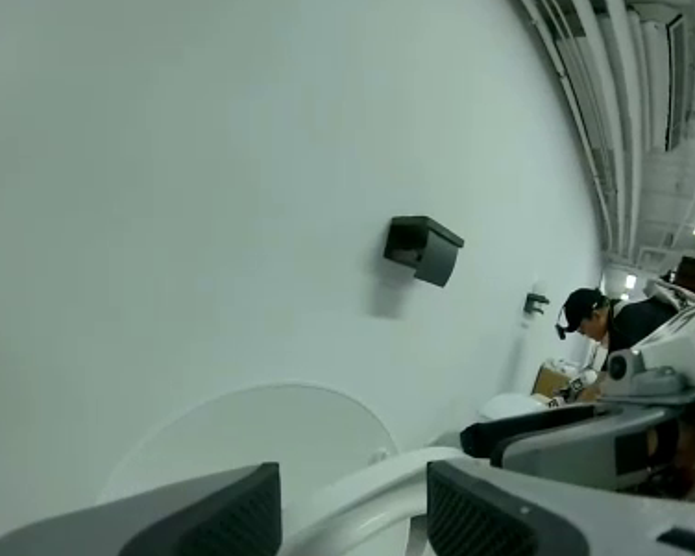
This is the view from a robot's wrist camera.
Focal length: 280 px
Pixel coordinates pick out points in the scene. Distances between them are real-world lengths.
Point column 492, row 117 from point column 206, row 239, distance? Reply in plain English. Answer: A straight line from point column 492, row 117 to point column 206, row 239 would be 105.9 cm long.
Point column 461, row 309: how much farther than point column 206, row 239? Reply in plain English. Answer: Measured from the camera, point column 461, row 309 sits behind point column 206, row 239 by 50.9 cm.
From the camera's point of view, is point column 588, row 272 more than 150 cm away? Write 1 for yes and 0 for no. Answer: 1
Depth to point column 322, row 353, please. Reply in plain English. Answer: Measured from the camera, point column 322, row 353 is 59.5 cm away.
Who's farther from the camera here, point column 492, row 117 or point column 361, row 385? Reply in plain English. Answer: Comparing how far point column 492, row 117 and point column 361, row 385 are from the camera, the farther is point column 492, row 117.
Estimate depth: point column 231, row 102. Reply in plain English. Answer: The camera's distance to point column 231, row 102 comes out to 42.6 cm.
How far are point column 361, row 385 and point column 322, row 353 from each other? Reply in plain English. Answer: Going straight from point column 361, row 385 to point column 322, row 353 covers 16.6 cm.
